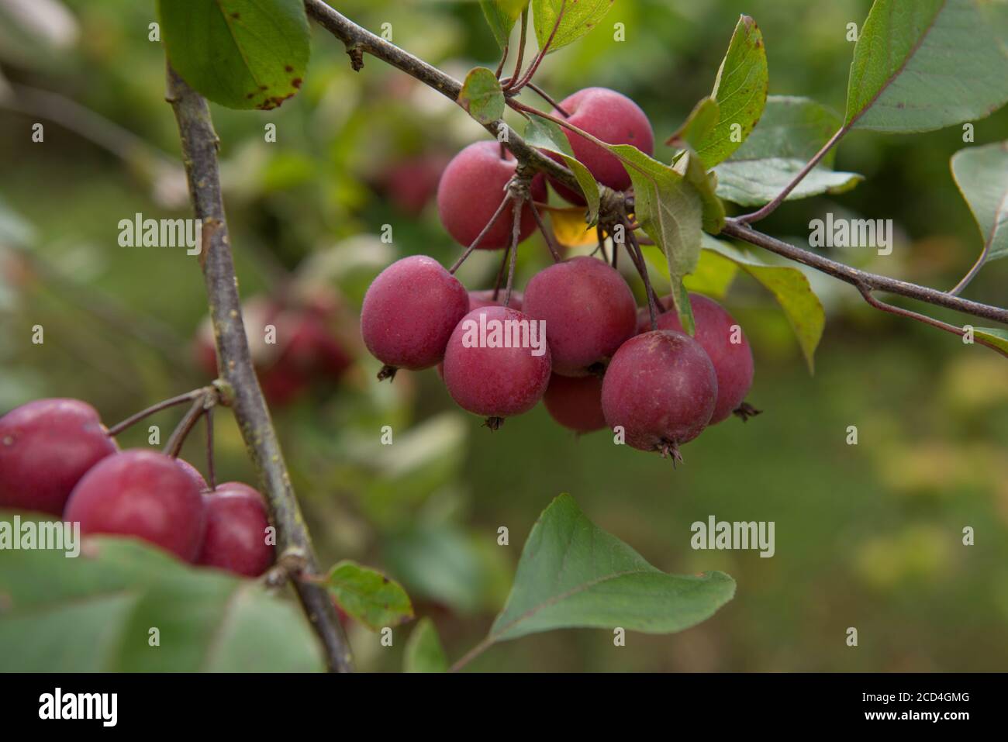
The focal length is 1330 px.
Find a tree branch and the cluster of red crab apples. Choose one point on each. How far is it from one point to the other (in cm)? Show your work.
Tree branch: pixel (242, 368), depth ≈ 31.2 cm
Cluster of red crab apples: pixel (557, 312), depth ≈ 30.4 cm
Difference across the image ≈ 7.5 cm
Depth difference = 31.2 − 30.4 = 0.8 cm
Total distance = √(difference across the image² + depth difference²) = √(7.5² + 0.8²) = 7.5 cm
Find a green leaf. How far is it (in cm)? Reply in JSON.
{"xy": [598, 584], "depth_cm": 30.2}
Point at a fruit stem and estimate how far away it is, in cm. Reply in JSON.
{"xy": [154, 409], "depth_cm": 30.0}
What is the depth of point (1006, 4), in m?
0.324
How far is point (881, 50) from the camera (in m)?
0.316
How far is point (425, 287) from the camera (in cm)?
30.4
